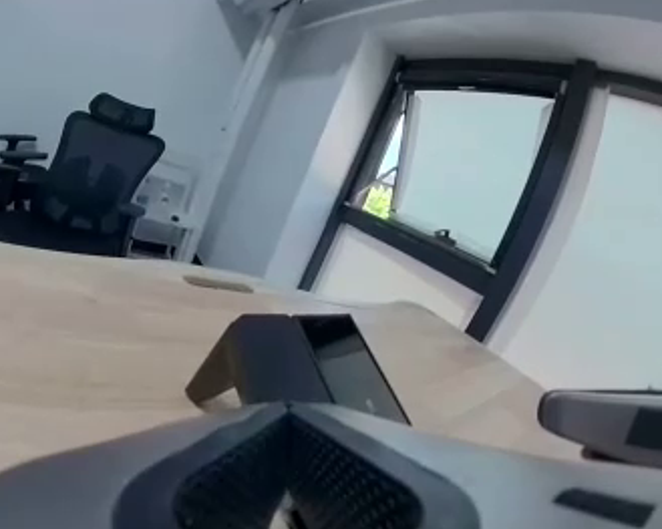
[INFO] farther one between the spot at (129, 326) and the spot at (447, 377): spot at (447, 377)
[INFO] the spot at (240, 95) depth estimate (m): 1.59
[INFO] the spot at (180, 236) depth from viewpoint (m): 1.78
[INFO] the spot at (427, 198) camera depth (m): 1.54
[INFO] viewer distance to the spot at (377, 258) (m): 1.44
